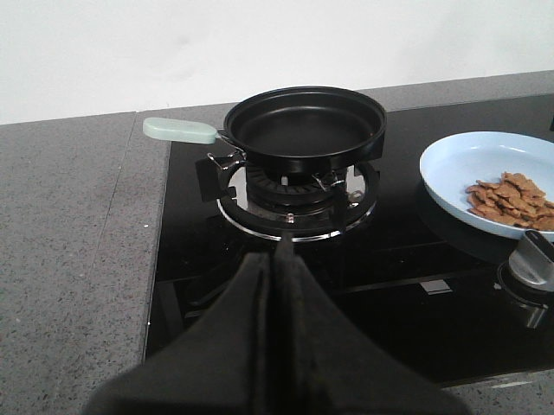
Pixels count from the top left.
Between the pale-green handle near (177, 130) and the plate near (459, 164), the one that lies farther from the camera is the plate.
